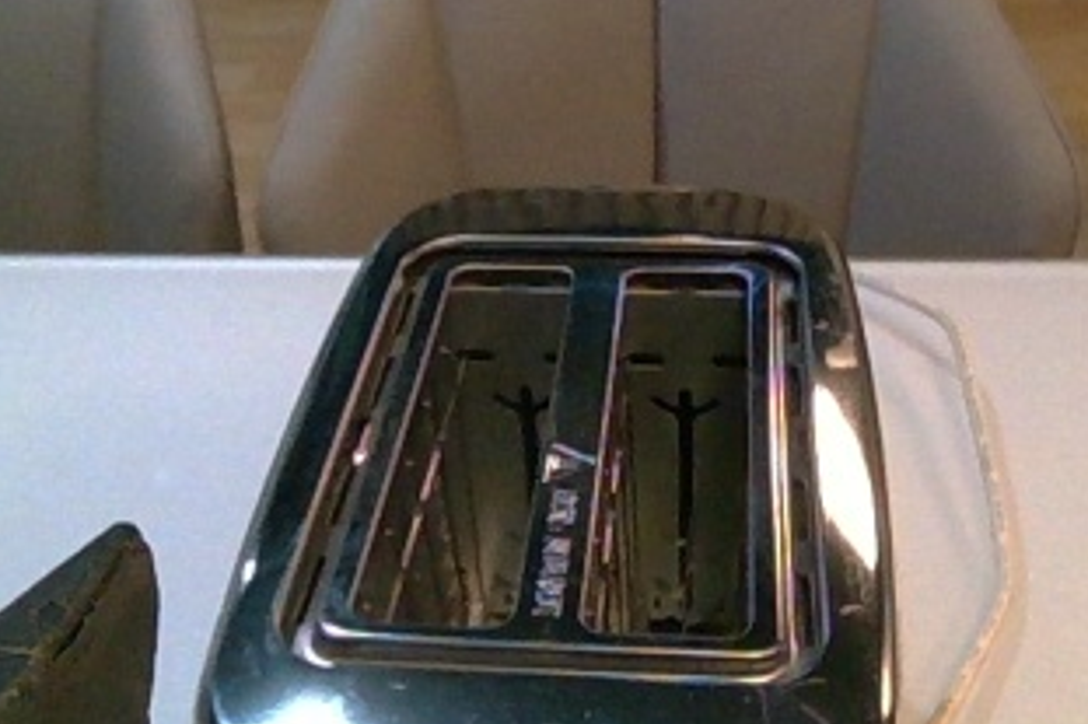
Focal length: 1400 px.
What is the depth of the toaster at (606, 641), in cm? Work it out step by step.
Real span: about 15.0 cm
Endpoints: (215, 641), (890, 641)
Apparent span = 890 - 215 = 675 px
Distance from the camera = focal length * real span / apparent span = 1400 * 15.0 / 675 = 31.1 cm
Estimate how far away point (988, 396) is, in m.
0.68
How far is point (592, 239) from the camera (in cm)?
43.9
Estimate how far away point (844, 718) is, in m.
0.29
